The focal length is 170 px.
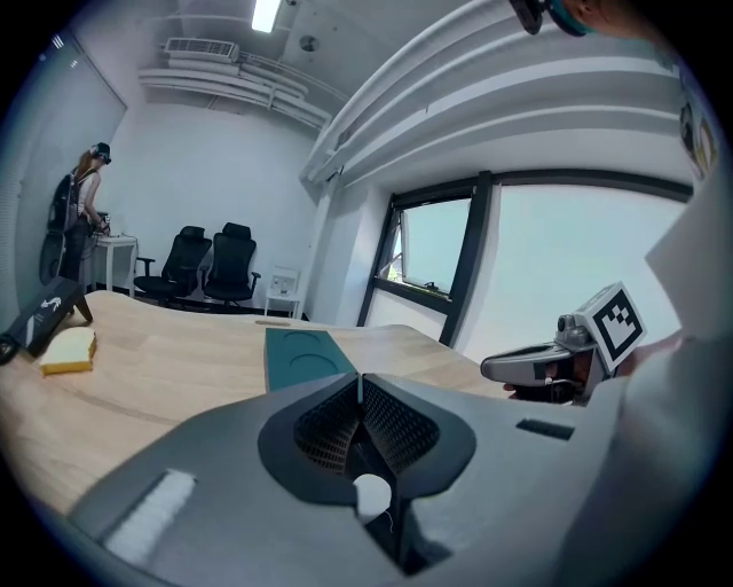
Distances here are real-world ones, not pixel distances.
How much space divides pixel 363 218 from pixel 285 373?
1.534 metres

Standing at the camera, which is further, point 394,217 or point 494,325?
point 394,217

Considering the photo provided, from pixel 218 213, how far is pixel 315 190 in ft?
4.392

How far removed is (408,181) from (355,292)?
1.124 m

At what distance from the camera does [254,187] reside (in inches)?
70.27

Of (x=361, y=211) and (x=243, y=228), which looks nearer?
(x=361, y=211)

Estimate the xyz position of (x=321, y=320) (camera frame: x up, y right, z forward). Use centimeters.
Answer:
(-33.9, -54.2, 199.8)

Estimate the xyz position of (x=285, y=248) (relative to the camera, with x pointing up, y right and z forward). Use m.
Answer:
(0.604, -1.120, 2.222)

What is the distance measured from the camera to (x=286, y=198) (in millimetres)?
2057

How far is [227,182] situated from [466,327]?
2883mm

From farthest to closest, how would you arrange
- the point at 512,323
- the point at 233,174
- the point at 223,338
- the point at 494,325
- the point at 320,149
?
the point at 233,174 > the point at 320,149 > the point at 494,325 > the point at 512,323 > the point at 223,338

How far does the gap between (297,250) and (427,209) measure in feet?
5.857

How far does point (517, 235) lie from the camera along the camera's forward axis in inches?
30.88

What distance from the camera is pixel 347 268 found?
159.7 centimetres

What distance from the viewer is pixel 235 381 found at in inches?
9.88

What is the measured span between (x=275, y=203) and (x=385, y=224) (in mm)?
1519

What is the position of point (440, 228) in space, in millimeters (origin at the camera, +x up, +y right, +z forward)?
(527, 611, 1330)

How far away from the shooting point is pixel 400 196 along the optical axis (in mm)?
1570

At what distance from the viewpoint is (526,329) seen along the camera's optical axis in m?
0.712

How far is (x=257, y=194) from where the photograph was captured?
6.000 feet

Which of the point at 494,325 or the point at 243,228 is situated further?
the point at 243,228

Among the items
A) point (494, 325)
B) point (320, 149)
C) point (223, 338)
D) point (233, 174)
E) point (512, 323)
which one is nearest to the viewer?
point (223, 338)

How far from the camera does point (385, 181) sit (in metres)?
1.409
